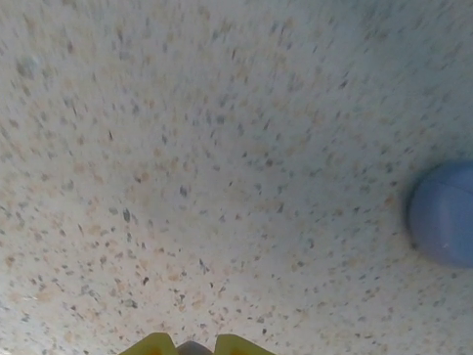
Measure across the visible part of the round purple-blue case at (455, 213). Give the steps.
Physical span ≈ 4.7 cm
Endpoints: (455, 161), (455, 266)
Span in the image = 266 - 161 = 105 px
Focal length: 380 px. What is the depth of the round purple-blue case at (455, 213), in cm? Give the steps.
Depth = focal length · physical span / span in the image = 380 · 4.7 / 105 = 17.0 cm
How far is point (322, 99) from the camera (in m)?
0.17
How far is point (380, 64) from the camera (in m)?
0.18
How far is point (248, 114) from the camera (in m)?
0.17
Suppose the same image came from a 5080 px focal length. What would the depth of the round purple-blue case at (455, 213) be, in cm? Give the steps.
Depth = focal length · physical span / span in the image = 5080 · 4.7 / 105 = 227.4 cm
